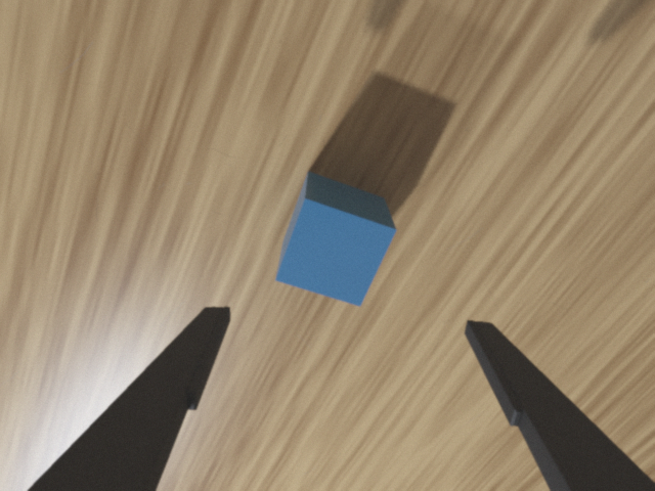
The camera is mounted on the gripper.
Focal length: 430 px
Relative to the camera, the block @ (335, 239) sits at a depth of 14.9 centimeters.
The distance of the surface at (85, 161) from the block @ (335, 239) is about 10.6 centimeters.
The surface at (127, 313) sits 20.2 centimeters from the camera.
